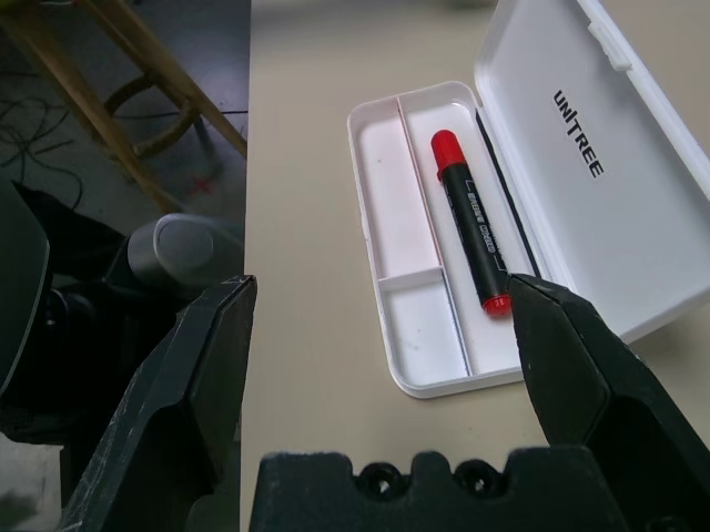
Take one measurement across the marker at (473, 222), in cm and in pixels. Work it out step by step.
Actual span ≈ 1.7 cm
Endpoints: (457, 228), (487, 218)
Span in pixels = sqrt((487 - 457)^2 + (228 - 218)^2) = 32 px
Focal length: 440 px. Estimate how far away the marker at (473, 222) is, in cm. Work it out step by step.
Depth = focal length * actual span / span in pixels = 440 * 1.7 / 32 = 23.4 cm
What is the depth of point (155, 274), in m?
0.431
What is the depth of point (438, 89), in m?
0.297
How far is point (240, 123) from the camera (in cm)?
141.8
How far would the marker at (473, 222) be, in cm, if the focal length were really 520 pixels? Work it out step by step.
Depth = focal length * actual span / span in pixels = 520 * 1.7 / 32 = 27.6 cm
